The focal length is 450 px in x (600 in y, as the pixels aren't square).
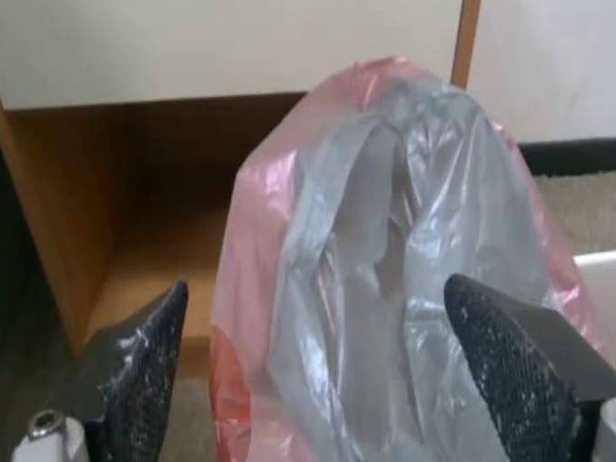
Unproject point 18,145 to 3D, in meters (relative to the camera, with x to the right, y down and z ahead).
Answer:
(-0.249, -0.055, 0.368)

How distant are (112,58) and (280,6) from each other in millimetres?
134

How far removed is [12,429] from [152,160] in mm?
342

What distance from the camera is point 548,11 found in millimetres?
659

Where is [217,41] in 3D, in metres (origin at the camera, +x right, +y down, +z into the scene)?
(-0.069, -0.108, 0.340)

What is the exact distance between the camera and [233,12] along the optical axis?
33.1 cm

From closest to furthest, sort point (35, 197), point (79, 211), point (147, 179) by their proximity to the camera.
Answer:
point (35, 197)
point (79, 211)
point (147, 179)

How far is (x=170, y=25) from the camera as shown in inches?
13.08

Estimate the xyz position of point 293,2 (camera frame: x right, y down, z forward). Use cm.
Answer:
(-1.1, -12.5, 33.0)

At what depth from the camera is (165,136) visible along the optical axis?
26.63 inches

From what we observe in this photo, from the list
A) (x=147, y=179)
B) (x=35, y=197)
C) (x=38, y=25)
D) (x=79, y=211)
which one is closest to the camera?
(x=38, y=25)

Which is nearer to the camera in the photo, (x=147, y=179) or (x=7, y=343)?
(x=7, y=343)

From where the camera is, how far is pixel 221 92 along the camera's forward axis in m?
0.359

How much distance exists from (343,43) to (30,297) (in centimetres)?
50.4

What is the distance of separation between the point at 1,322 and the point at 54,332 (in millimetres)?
61

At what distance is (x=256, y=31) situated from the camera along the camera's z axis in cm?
33.8

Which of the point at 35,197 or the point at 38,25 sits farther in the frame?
the point at 35,197

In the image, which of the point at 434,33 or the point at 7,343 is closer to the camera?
the point at 434,33

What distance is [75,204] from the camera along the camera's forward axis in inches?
18.13

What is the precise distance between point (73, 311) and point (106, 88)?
7.95 inches

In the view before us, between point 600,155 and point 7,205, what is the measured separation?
90.5 centimetres

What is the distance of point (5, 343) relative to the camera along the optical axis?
21.07 inches

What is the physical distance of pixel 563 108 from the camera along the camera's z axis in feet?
2.401
